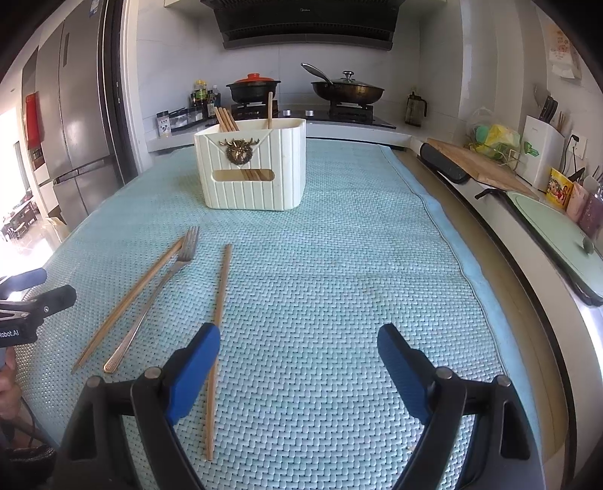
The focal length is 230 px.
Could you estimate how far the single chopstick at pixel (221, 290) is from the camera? roughly 225 millimeters
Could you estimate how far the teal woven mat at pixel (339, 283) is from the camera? roughly 236 millimeters
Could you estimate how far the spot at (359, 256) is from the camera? roughly 267 millimeters
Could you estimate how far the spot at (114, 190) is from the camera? roughly 809 millimeters
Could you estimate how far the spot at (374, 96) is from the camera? roughly 745 millimeters
